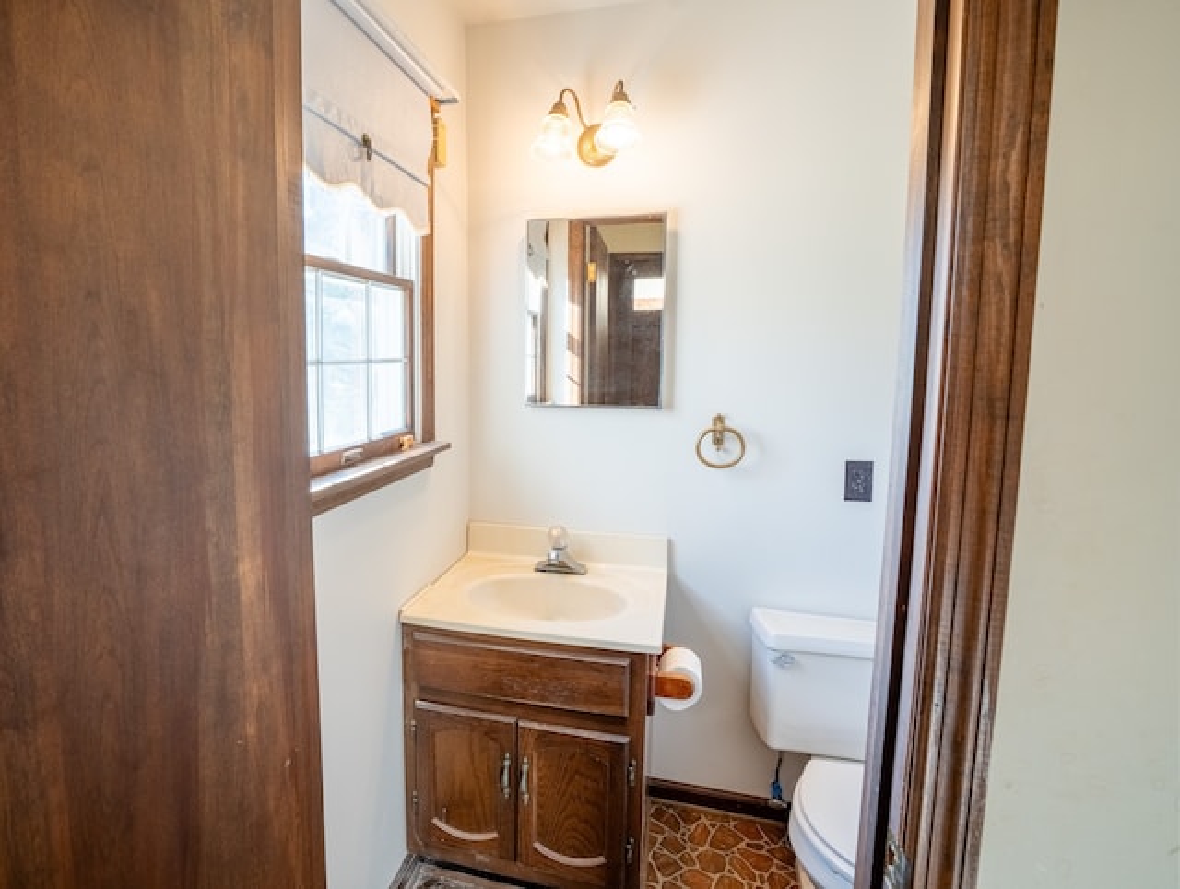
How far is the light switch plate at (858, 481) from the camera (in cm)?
178.9
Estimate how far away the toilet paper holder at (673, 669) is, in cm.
156.5
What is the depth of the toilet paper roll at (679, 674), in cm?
158.2
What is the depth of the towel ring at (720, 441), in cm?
185.9
